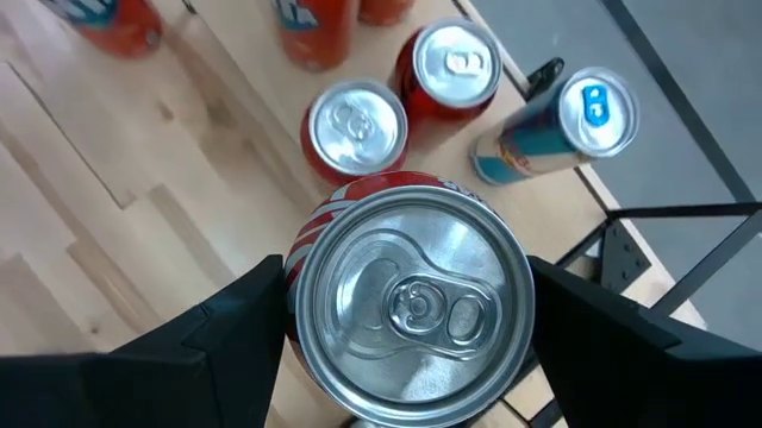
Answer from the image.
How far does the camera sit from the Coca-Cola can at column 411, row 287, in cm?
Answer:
8.8 centimeters
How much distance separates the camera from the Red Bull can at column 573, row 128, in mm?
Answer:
220 millimeters
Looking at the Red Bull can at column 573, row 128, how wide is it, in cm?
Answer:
4.8 centimeters
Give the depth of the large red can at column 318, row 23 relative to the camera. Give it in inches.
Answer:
10.0 inches
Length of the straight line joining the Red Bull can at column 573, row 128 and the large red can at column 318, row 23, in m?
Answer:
0.173 meters
